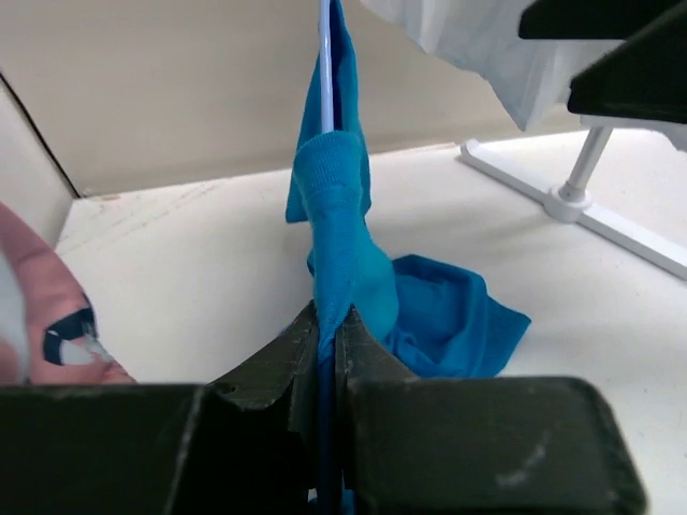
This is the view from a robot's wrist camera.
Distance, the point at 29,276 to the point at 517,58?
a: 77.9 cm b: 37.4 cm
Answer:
b
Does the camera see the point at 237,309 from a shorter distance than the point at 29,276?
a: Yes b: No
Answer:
b
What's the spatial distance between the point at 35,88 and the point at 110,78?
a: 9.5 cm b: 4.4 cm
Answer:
a
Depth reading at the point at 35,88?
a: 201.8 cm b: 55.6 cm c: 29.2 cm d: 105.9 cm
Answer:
b
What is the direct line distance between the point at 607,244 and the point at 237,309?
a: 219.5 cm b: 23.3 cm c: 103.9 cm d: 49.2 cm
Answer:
d
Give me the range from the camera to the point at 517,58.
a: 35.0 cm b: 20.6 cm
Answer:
a
